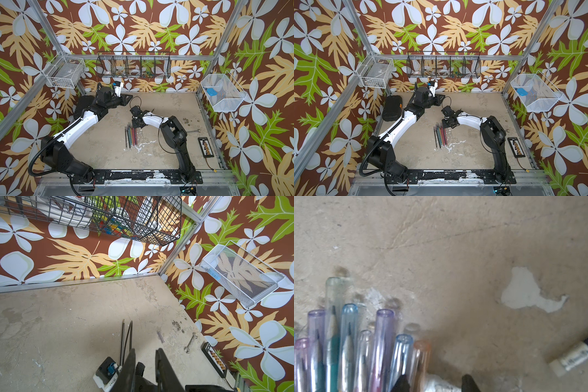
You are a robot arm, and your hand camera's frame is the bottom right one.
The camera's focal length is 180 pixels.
the orange-capped pencil at (x=420, y=354) separation from fingertips = 2 centimeters
